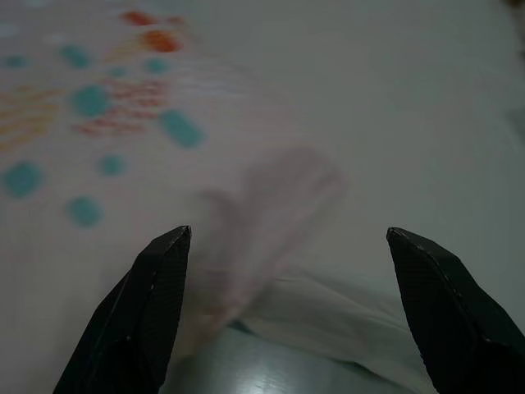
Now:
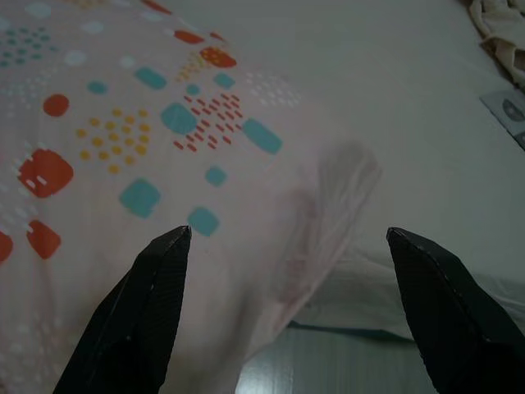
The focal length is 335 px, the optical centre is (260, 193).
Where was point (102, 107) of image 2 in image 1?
[10, 82]
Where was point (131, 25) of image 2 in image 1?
[77, 3]
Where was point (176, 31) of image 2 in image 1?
[128, 13]
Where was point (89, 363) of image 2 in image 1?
on the gripper
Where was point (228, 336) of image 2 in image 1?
hidden
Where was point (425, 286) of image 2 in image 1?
on the gripper
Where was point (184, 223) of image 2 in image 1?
[60, 211]
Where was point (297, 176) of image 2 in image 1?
[211, 177]
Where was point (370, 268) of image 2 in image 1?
[318, 292]
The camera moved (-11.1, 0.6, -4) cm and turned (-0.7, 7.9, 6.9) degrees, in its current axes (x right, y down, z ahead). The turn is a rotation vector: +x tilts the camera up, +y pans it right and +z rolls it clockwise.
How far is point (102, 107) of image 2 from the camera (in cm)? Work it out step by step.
In image 1: (10, 82)
Lens distortion: small
Without the rotation = (10, 82) rotated by (0.7, -7.9, -6.9) degrees = (-86, 101)
Parallax in x = -86 - 102 = -188 px
Pixels from centre = -86 - 260 = -346 px
Depth = (focal length · move right - pixels from centre · move ahead) / parallax = (335 · (-11.1) - (-346) · (-4)) / (-188) = (-3718.5 - 1384) / (-188) = -5102.5 / (-188) = 27.1 cm
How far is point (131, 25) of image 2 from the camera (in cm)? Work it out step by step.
In image 1: (77, 3)
Lens distortion: small
Without the rotation = (77, 3) rotated by (0.7, -7.9, -6.9) degrees = (-15, 7)
Parallax in x = -15 - 131 = -146 px
Pixels from centre = -15 - 260 = -275 px
Depth = (focal length · move right - pixels from centre · move ahead) / parallax = (335 · (-11.1) - (-275) · (-4)) / (-146) = (-3718.5 - 1100) / (-146) = -4818.5 / (-146) = 33.0 cm
